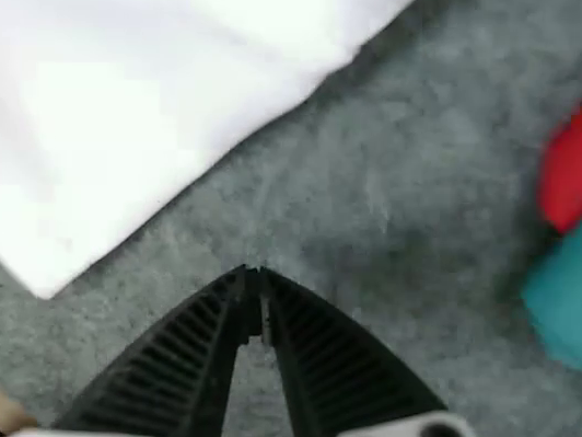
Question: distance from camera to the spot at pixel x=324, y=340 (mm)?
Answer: 103

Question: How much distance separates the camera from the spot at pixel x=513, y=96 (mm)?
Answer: 111

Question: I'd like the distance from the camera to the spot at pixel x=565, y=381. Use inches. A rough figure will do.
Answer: 6

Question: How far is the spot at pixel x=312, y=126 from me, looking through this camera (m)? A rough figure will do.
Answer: 0.12

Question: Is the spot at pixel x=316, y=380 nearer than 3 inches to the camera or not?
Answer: nope

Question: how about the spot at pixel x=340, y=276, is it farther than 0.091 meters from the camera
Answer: yep

